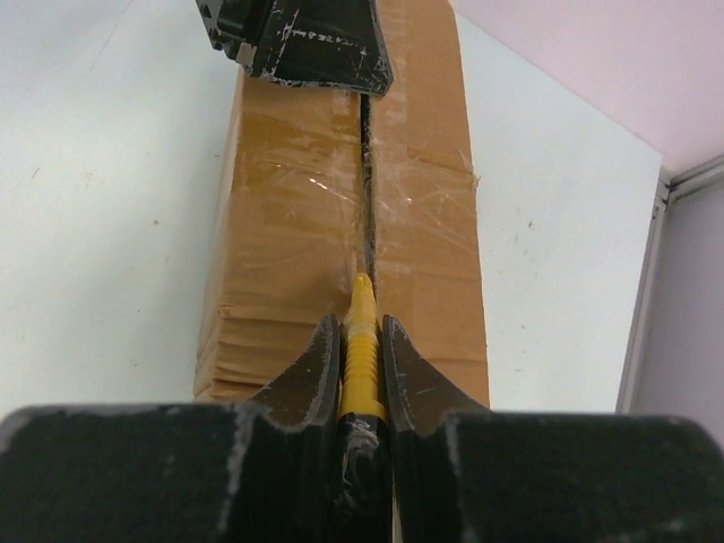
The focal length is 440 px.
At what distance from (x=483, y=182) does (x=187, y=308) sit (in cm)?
35.9

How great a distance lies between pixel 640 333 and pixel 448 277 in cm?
46.6

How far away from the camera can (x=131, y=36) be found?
0.45 metres

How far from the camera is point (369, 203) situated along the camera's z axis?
0.26 meters

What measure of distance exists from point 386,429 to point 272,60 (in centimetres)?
17.7

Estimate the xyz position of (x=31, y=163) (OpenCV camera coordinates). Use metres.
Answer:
(-0.286, -0.087, 0.389)

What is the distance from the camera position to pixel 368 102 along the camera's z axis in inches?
10.89

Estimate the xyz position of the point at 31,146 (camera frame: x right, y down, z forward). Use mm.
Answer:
(-288, -102, 392)

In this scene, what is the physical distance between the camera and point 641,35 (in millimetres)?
542

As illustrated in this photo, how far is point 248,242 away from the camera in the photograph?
23.0 centimetres

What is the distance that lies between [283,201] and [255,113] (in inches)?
2.11

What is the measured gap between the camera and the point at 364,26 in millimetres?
220

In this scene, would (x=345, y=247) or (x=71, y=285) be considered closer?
(x=345, y=247)

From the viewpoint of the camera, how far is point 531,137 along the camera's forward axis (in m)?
0.59

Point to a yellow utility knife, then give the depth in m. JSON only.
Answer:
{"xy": [360, 322], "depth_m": 0.134}

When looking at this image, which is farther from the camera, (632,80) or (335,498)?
(632,80)

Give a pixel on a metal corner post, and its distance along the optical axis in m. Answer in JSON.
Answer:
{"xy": [651, 273], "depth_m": 0.628}

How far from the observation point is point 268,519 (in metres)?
0.05

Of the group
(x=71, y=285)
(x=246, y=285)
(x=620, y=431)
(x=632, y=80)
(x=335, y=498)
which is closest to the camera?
(x=620, y=431)
